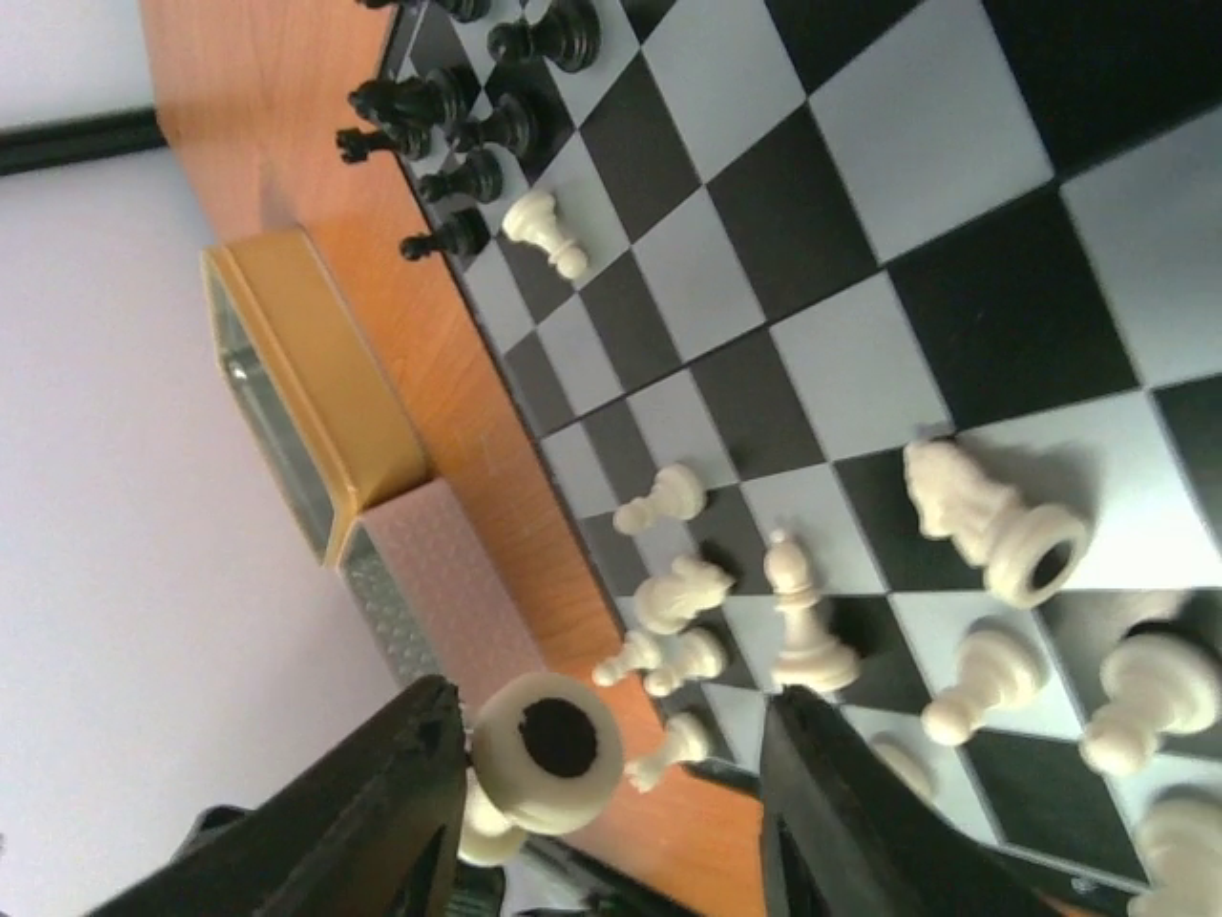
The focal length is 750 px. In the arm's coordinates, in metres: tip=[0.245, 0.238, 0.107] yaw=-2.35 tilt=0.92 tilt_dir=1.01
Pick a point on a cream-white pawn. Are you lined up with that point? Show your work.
Cream-white pawn: pixel (1003, 673)
Where the gripper would land if it went straight down: (621, 709)
Gap right in the picture ≈ 0.021 m
Gap up in the picture ≈ -0.034 m, after correcting for the viewing angle (in raw pixels, the point is above the landing spot)
Picture right, in the arm's axes = (cos(yaw), sin(yaw)) = (cos(-2.35), sin(-2.35)) = (-0.703, -0.711)
Picture up, in the arm's axes = (-sin(yaw), cos(yaw)) = (0.711, -0.703)
Move = gap right * picture right + gap up * picture up = 0.021 * (-0.703, -0.711) + (-0.034) * (0.711, -0.703) = (-0.039, 0.009) m
New position = tip + move = (0.245, 0.238) + (-0.039, 0.009) = (0.206, 0.247) m
Length of the move = sqrt((-0.039)^2 + 0.009^2) = 0.040 m
Lined up (within 0.02 m)? 0.040 >= 0.02, so no
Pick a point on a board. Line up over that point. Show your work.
Board: pixel (884, 224)
Where the gripper would land if it went straight down: (621, 709)
Gap right in the picture ≈ -0.027 m, after correcting for the viewing angle (in raw pixels, the point is right of the landing spot)
Gap up in the picture ≈ 0.036 m
Picture right, in the arm's axes = (cos(yaw), sin(yaw)) = (cos(-2.35), sin(-2.35)) = (-0.703, -0.711)
Picture up, in the arm's axes = (-sin(yaw), cos(yaw)) = (0.711, -0.703)
Move = gap right * picture right + gap up * picture up = -0.027 * (-0.703, -0.711) + 0.036 * (0.711, -0.703) = (0.045, -0.006) m
New position = tip + move = (0.245, 0.238) + (0.045, -0.006) = (0.290, 0.232) m
Length of the move = sqrt(0.045^2 + (-0.006)^2) = 0.045 m
Lined up before the move (within 0.02 m)? 0.045 >= 0.02, so no
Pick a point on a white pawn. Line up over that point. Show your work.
White pawn: pixel (1159, 682)
Where the gripper would land if it went straight down: (621, 709)
Gap right in the picture ≈ 0.040 m
Gap up in the picture ≈ -0.015 m, after correcting for the viewing angle (in raw pixels, the point is above the landing spot)
Picture right, in the arm's axes = (cos(yaw), sin(yaw)) = (cos(-2.35), sin(-2.35)) = (-0.703, -0.711)
Picture up, in the arm's axes = (-sin(yaw), cos(yaw)) = (0.711, -0.703)
Move = gap right * picture right + gap up * picture up = 0.040 * (-0.703, -0.711) + (-0.015) * (0.711, -0.703) = (-0.039, -0.018) m
New position = tip + move = (0.245, 0.238) + (-0.039, -0.018) = (0.206, 0.220) m
Length of the move = sqrt((-0.039)^2 + (-0.018)^2) = 0.043 m
Lined up before the move (within 0.02 m)? 0.043 >= 0.02, so no
